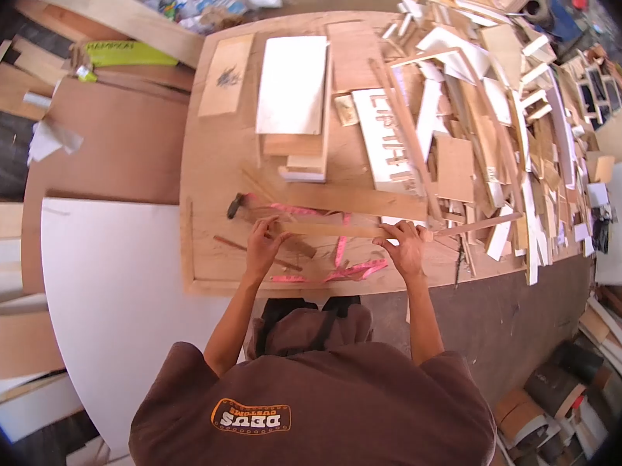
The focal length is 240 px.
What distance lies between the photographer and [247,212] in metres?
0.73

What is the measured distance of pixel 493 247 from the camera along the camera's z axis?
1.956ft

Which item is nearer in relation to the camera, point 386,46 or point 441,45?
point 441,45

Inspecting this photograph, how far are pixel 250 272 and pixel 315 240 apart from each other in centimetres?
26.0

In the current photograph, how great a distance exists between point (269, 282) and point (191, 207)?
376mm

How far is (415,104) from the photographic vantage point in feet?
2.27

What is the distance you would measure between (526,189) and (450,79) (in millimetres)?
498

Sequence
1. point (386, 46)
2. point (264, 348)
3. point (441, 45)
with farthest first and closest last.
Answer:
point (386, 46), point (441, 45), point (264, 348)

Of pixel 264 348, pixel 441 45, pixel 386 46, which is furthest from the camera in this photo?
pixel 386 46

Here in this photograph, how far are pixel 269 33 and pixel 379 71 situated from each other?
20.59 inches

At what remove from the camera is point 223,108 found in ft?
2.46

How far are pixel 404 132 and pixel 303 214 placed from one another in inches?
16.43

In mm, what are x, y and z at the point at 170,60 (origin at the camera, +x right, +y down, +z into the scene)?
(-948, -1152, 1076)

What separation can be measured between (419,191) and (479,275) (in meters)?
0.38

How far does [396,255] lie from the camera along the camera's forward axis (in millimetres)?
526

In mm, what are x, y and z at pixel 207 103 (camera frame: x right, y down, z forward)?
(-395, -494, 755)

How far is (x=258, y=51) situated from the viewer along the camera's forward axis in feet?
2.42

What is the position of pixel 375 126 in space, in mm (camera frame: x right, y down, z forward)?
(207, -340, 690)

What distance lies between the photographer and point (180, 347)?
27.0cm

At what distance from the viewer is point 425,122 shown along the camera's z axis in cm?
65.8

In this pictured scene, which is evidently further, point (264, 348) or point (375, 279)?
point (375, 279)

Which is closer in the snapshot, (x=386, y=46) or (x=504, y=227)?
(x=504, y=227)

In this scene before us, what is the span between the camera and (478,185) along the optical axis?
1.997 ft
